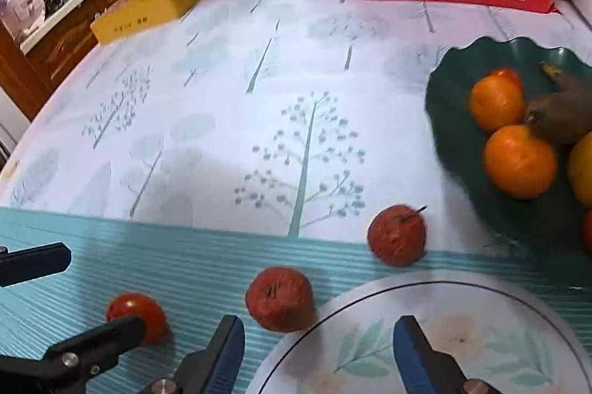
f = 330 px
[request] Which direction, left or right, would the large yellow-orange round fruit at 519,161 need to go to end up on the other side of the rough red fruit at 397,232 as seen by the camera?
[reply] left
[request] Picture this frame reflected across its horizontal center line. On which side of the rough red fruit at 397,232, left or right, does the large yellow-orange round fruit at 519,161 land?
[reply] right
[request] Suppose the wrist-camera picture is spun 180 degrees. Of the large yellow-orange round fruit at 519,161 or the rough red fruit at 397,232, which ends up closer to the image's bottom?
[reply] the large yellow-orange round fruit
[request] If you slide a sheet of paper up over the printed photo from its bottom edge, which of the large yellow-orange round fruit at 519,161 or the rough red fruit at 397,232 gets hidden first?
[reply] the rough red fruit
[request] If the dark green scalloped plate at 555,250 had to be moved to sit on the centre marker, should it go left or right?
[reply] left
